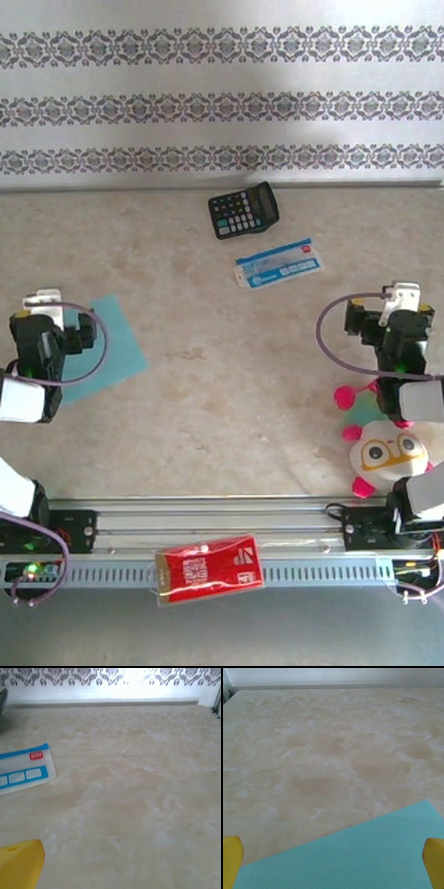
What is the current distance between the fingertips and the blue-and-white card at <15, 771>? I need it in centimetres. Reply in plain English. The distance from the fingertips to the blue-and-white card at <15, 771> is 23.0 centimeters.
